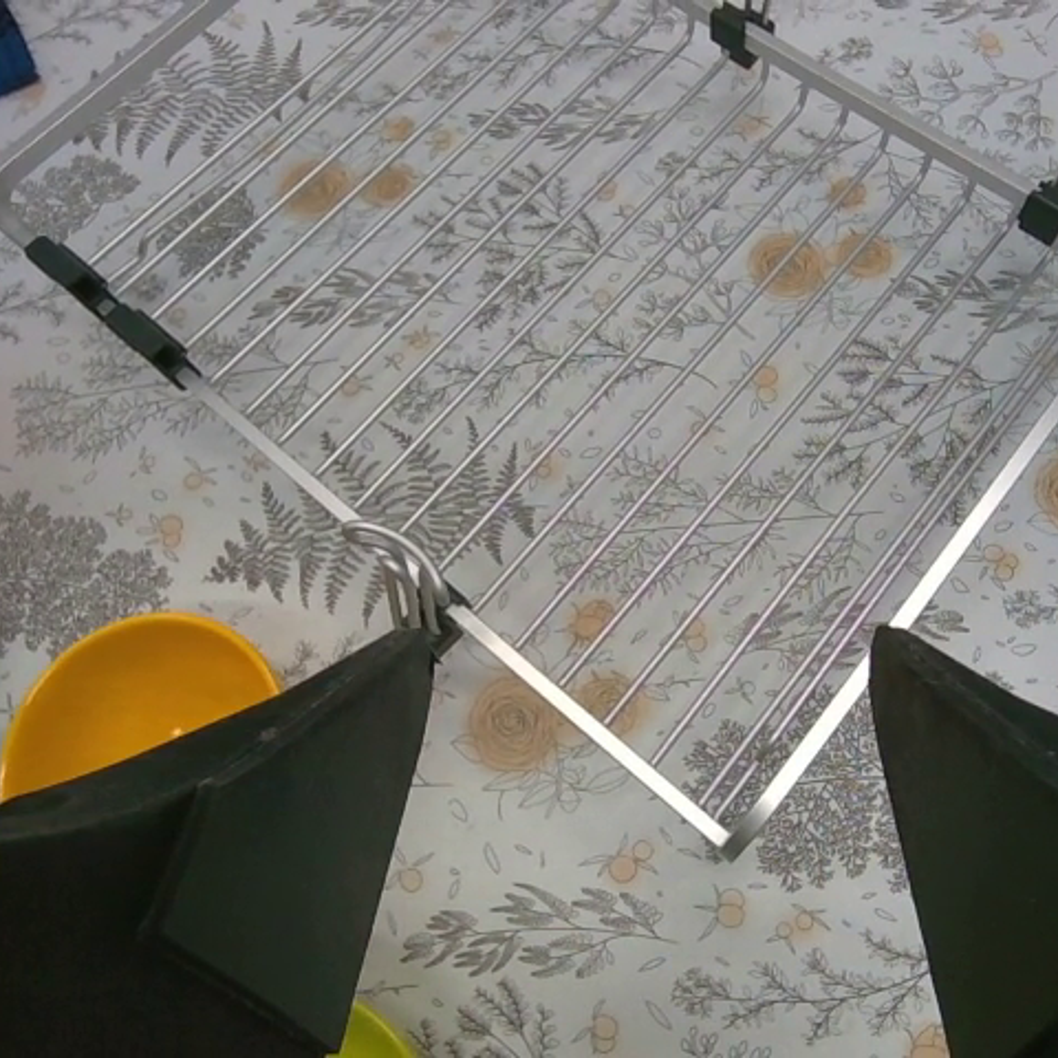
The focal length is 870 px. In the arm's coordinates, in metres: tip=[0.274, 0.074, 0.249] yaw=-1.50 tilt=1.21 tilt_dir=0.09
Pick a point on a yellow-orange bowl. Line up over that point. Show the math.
Yellow-orange bowl: pixel (153, 677)
Going straight down, the gripper lands at: (682, 766)
Error right in the picture ~ -0.214 m
Error up in the picture ~ 0.031 m
Picture right, in the arm's axes = (cos(yaw), sin(yaw)) = (cos(-1.50), sin(-1.50)) = (0.071, -0.997)
Picture up, in the arm's axes = (-sin(yaw), cos(yaw)) = (0.997, 0.071)
Move = error right * picture right + error up * picture up = -0.214 * (0.071, -0.997) + 0.031 * (0.997, 0.071) = (0.016, 0.216) m
New position = tip + move = (0.274, 0.074) + (0.016, 0.216) = (0.290, 0.290) m
Length of the move = sqrt(0.016**2 + 0.216**2) = 0.217 m
Already lined up (within 0.02 m)? 0.217 >= 0.02, so no
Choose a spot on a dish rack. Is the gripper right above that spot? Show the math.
Dish rack: pixel (666, 351)
Going straight down, the gripper lands at: (682, 766)
Error right in the picture ~ -0.006 m
Error up in the picture ~ 0.200 m
Picture right, in the arm's axes = (cos(yaw), sin(yaw)) = (cos(-1.50), sin(-1.50)) = (0.071, -0.997)
Picture up, in the arm's axes = (-sin(yaw), cos(yaw)) = (0.997, 0.071)
Move = error right * picture right + error up * picture up = -0.006 * (0.071, -0.997) + 0.200 * (0.997, 0.071) = (0.199, 0.020) m
New position = tip + move = (0.274, 0.074) + (0.199, 0.020) = (0.473, 0.094) m
Length of the move = sqrt(0.199**2 + 0.020**2) = 0.200 m
Lined up (within 0.02 m)? 0.200 >= 0.02, so no
